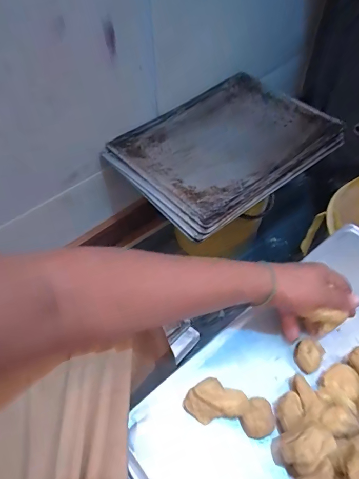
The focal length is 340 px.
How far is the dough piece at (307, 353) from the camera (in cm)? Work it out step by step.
Endpoints: (308, 337), (308, 374)
True span ~ 4.4 cm
Apparent span = 374 - 337 = 37 px
Distance from the camera = focal length * true span / apparent span = 340 * 4.4 / 37 = 40.4 cm
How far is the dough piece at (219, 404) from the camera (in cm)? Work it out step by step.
Endpoints: (182, 402), (248, 402)
True span ~ 7.2 cm
Apparent span = 248 - 182 = 66 px
Distance from the camera = focal length * true span / apparent span = 340 * 7.2 / 66 = 37.1 cm
